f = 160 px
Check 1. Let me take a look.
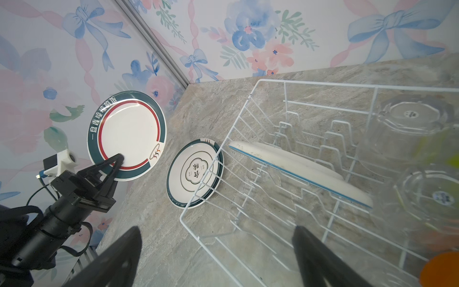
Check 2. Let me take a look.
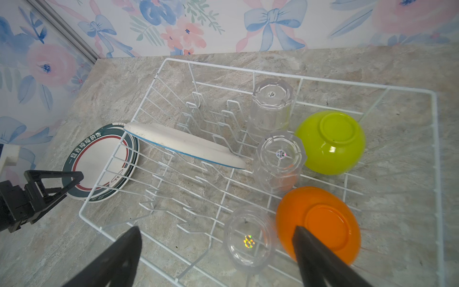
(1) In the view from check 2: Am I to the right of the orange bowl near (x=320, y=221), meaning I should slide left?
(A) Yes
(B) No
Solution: (B)
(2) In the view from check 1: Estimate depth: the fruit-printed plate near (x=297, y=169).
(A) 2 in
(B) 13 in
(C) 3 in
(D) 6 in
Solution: (D)
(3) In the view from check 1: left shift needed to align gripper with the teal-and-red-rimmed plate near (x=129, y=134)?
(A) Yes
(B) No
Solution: (A)
